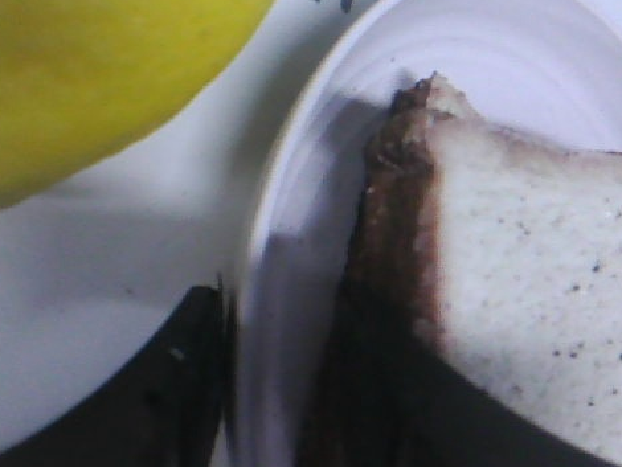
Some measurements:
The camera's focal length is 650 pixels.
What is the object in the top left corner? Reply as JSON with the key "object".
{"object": "a smooth, rounded yellow item"}
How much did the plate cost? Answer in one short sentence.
The photo doesn't show what the plate cost, so I can't tell.
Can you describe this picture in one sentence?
A close-up shows what looks like a slice of bread with a brown crust on a pale plate, with a rounded yellow object beside it on a light surface and blurry dark shapes along the bottom edge.
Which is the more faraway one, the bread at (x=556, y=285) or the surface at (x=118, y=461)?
the bread at (x=556, y=285)
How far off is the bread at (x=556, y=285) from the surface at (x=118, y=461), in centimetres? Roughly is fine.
~11 cm
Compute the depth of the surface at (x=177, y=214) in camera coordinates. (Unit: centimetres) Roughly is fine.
~14 cm
